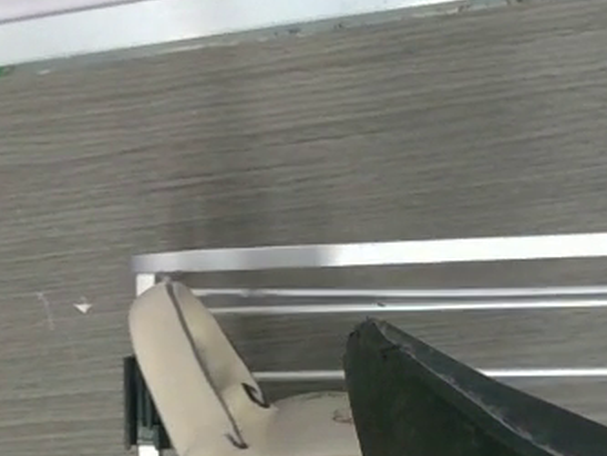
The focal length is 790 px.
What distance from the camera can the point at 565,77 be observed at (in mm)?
341

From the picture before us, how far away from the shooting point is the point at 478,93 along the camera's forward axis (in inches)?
13.41

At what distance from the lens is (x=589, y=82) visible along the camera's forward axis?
341 millimetres

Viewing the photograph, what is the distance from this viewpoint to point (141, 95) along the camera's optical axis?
13.39 inches

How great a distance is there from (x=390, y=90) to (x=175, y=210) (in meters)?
0.102

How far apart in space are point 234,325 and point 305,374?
3.5 cm

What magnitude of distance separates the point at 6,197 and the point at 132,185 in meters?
0.058

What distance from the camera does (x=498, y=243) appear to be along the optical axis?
1.098 ft

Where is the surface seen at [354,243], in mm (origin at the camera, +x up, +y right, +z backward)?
(-6, 19, -334)

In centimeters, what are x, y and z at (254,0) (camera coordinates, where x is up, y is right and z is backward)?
(9.9, -2.2, -34.7)

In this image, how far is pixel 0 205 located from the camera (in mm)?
335

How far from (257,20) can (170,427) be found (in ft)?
0.669

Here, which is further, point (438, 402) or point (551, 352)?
point (551, 352)

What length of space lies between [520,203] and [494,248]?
0.068 feet

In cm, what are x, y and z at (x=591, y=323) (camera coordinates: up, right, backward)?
(-3.7, 10.7, -33.2)

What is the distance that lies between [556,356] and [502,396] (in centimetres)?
23.3

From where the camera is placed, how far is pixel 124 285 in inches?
13.05

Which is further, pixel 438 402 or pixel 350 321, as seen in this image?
pixel 350 321

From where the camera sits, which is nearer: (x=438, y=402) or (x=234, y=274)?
(x=438, y=402)

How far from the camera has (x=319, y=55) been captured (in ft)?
1.123

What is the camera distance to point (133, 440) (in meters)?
0.249
